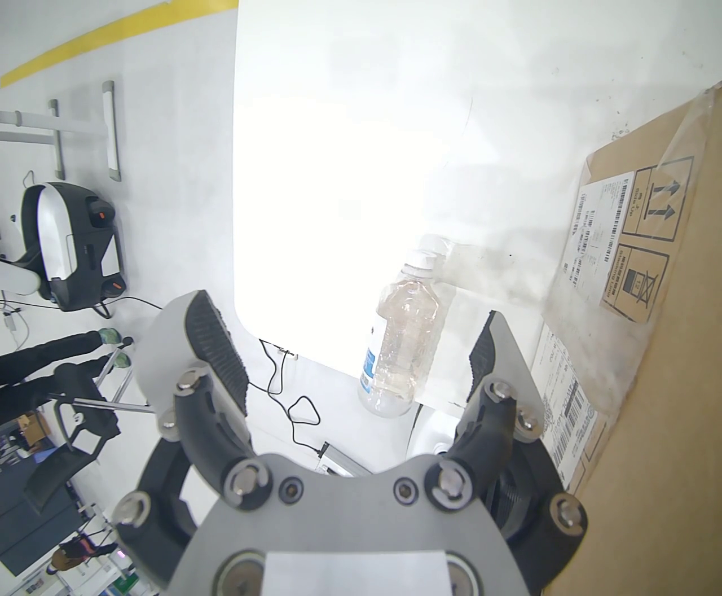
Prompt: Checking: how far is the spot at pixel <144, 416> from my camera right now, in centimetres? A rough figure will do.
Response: Approximately 198 cm.

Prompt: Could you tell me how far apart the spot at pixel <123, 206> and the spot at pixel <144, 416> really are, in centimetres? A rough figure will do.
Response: It comes to 155 cm.

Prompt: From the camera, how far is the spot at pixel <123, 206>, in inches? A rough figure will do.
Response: About 55 in.

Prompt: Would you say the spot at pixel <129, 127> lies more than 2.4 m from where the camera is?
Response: no

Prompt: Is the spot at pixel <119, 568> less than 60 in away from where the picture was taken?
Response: no

